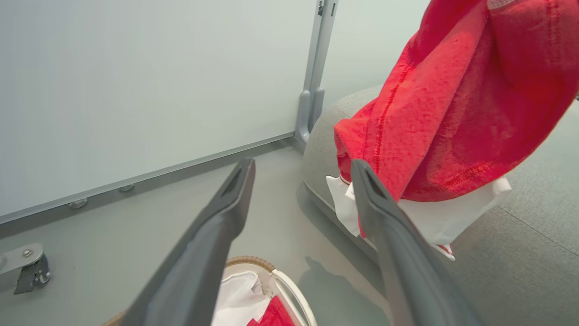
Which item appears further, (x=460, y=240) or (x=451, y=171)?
(x=460, y=240)

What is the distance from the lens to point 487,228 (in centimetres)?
33.3

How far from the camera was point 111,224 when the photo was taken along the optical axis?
582 millimetres

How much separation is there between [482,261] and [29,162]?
0.812 meters

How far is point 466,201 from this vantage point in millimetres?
219

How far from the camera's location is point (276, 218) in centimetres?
66.0

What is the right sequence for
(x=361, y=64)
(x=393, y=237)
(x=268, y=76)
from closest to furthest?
(x=393, y=237)
(x=268, y=76)
(x=361, y=64)

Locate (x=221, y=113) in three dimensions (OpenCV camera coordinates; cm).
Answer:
(-18.5, -13.7, 65.4)

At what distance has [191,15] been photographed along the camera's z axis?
18.74 inches

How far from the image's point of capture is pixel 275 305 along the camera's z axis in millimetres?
398

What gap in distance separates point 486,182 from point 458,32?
12.1 centimetres

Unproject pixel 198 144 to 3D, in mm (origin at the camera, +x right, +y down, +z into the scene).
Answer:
(-250, -53, 668)

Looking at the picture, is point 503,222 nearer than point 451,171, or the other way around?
point 451,171

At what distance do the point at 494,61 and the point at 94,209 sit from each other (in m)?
0.808

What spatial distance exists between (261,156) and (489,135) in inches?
28.37

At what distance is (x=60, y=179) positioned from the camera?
1.656ft

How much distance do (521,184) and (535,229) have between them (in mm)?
69

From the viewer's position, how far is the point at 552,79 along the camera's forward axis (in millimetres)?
143

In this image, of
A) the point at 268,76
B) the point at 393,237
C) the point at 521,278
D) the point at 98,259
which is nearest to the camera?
the point at 393,237

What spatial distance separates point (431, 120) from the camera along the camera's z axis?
17.8 cm

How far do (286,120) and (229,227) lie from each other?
764 millimetres

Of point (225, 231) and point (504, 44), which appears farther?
point (504, 44)

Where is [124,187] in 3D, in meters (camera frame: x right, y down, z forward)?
(-0.450, 0.068, 0.658)
